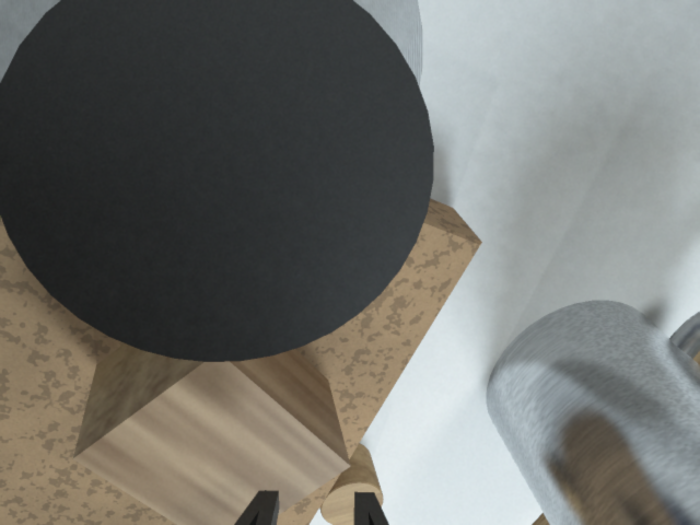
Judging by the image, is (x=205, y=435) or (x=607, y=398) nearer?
(x=205, y=435)

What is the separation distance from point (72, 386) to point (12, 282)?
0.04 metres

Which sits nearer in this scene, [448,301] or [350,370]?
[350,370]

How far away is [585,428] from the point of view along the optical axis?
0.19 metres

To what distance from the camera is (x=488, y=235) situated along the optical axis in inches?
8.16

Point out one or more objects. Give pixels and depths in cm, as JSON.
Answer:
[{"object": "bottle", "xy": [213, 164], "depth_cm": 4.2}, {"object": "cylinder", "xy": [348, 483], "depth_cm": 22.1}, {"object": "mug", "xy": [603, 416], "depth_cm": 18.8}, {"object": "block", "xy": [210, 432], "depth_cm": 14.5}]

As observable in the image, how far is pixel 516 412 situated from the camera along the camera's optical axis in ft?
0.72

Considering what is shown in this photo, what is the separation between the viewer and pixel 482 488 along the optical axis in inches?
10.62

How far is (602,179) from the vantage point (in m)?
0.21

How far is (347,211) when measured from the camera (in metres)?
0.05

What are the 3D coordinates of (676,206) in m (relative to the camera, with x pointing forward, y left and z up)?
(0.217, -0.115, 0.020)

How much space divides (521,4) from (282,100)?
0.507ft

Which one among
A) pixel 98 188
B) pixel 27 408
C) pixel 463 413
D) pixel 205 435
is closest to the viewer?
pixel 98 188

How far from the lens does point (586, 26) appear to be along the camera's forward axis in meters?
0.18

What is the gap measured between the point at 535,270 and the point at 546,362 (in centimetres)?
3.2

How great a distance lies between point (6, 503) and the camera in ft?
0.62

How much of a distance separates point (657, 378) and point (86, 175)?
0.19 metres

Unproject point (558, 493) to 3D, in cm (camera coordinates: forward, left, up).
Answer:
(19.2, -6.5, -7.2)
